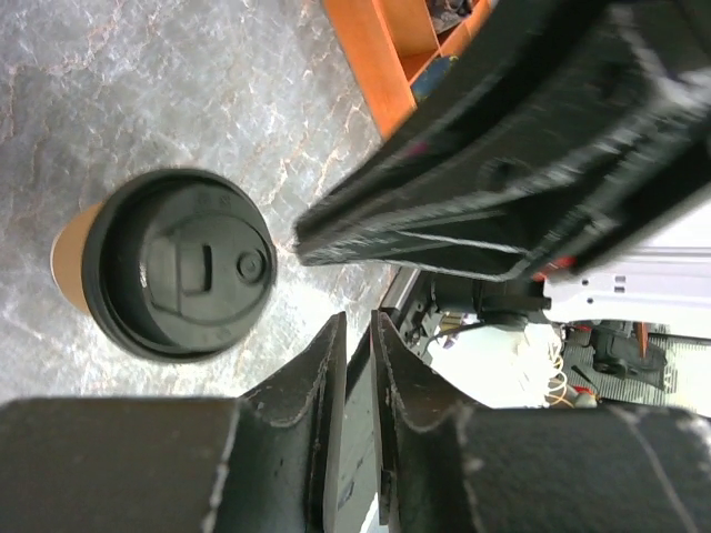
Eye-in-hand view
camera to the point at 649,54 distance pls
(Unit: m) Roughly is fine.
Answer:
~0.08 metres
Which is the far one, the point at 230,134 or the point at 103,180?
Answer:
The point at 230,134
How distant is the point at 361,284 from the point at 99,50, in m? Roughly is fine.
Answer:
~0.29 metres
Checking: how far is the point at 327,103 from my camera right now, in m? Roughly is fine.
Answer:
~0.39 metres
